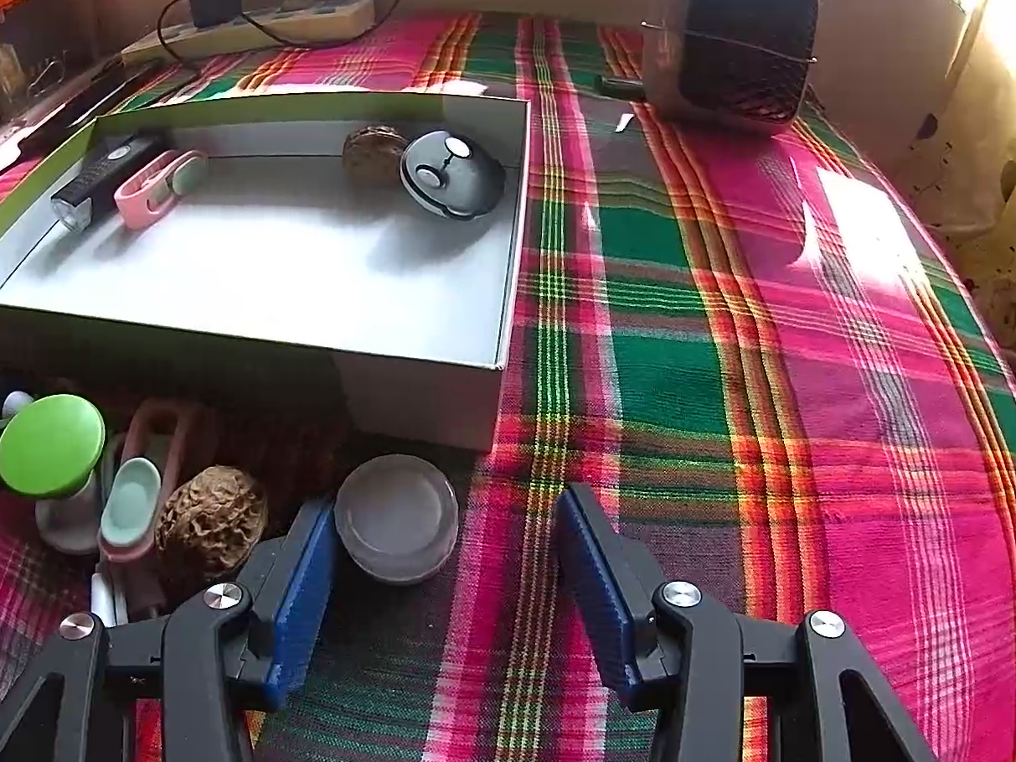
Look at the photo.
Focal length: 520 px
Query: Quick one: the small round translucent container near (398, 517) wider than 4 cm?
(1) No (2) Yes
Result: (1) No
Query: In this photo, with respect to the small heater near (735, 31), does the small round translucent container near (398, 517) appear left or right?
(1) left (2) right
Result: (1) left
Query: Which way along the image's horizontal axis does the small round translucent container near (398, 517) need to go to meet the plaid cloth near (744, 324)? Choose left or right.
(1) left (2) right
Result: (2) right
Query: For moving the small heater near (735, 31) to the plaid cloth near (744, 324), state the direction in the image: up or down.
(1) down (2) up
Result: (1) down
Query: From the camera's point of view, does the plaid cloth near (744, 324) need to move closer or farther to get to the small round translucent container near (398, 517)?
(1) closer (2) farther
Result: (1) closer
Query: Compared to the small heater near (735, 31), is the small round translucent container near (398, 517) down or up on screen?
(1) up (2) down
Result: (2) down
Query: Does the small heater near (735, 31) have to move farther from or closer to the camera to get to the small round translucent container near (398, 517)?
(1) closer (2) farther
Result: (1) closer
